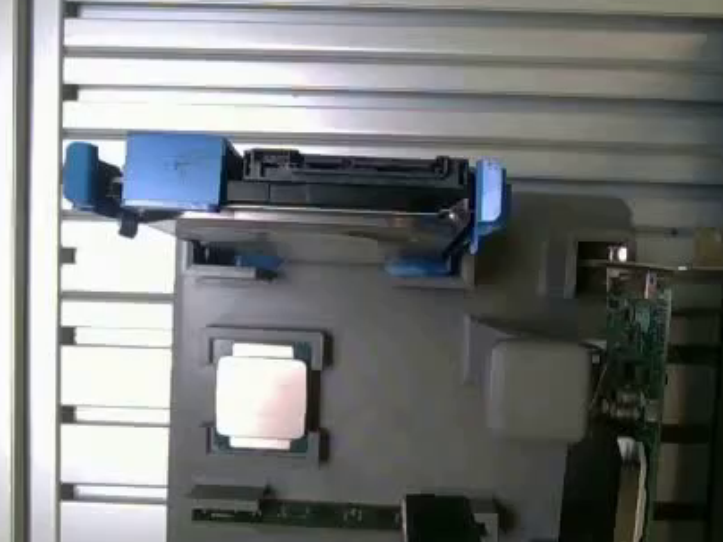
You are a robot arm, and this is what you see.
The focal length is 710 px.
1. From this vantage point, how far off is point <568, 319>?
Roughly 33 cm from the viewpoint.
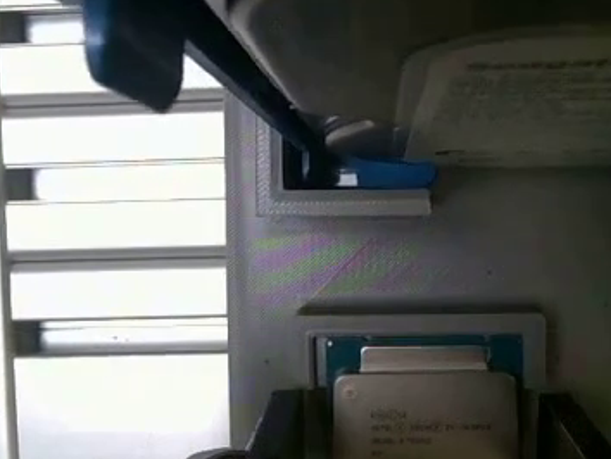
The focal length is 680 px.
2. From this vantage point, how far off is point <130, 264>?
Roughly 18 cm from the viewpoint.
